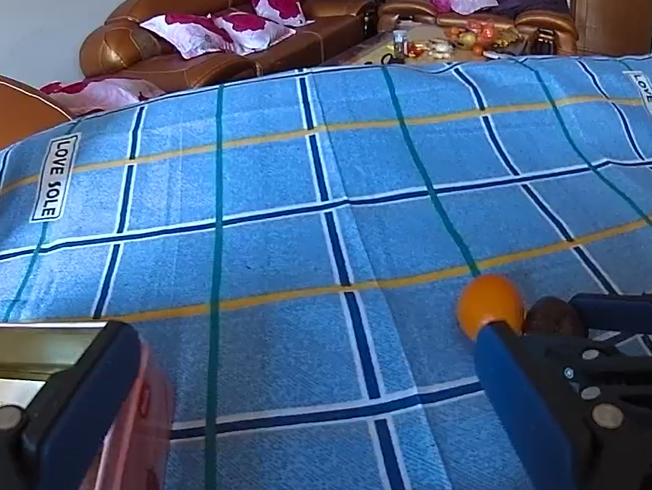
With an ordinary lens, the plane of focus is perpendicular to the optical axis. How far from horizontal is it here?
50°
